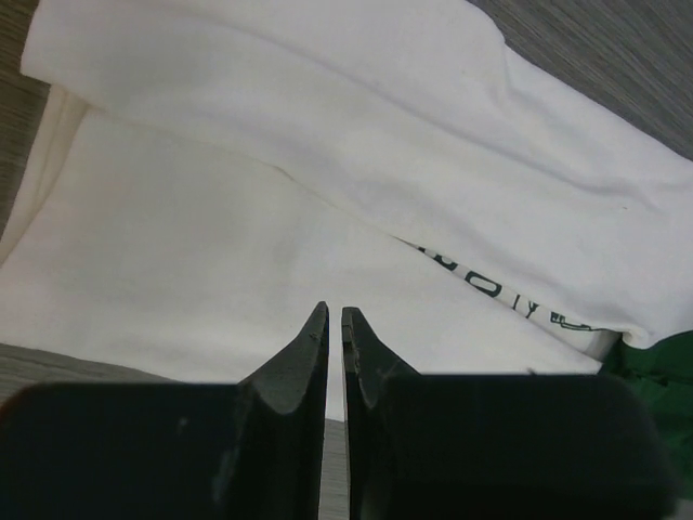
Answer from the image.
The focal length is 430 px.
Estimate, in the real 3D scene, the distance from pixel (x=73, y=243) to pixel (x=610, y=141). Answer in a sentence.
The distance separating pixel (x=73, y=243) and pixel (x=610, y=141) is roughly 0.319 metres.
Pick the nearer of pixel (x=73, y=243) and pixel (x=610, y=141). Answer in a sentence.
Of pixel (x=73, y=243) and pixel (x=610, y=141), the shallower in depth is pixel (x=73, y=243).
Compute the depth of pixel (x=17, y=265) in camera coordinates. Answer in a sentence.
Pixel (x=17, y=265) has a depth from the camera of 0.178 metres.
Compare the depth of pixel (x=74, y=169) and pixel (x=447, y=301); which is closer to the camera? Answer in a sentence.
In the depth comparison of pixel (x=74, y=169) and pixel (x=447, y=301), the closer one is pixel (x=74, y=169).
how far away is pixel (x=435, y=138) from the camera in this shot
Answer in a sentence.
Pixel (x=435, y=138) appears at a camera distance of 0.235 metres.
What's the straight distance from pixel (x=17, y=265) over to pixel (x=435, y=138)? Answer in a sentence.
The real-world distance between pixel (x=17, y=265) and pixel (x=435, y=138) is approximately 0.209 metres.
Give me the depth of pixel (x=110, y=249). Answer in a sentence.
The distance between the camera and pixel (x=110, y=249) comes out to 0.189 metres.
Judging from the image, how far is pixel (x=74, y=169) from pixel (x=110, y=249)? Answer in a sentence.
In the real scene, pixel (x=74, y=169) and pixel (x=110, y=249) are separated by 0.037 metres, point to point.
